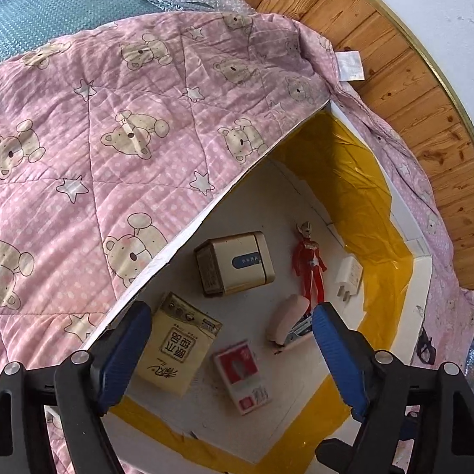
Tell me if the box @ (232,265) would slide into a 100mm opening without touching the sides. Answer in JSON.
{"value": true}
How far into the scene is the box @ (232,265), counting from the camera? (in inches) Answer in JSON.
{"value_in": 8.1}
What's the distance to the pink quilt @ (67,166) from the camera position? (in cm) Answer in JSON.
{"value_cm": 19.8}
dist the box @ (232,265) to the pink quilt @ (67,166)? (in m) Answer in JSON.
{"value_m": 0.177}
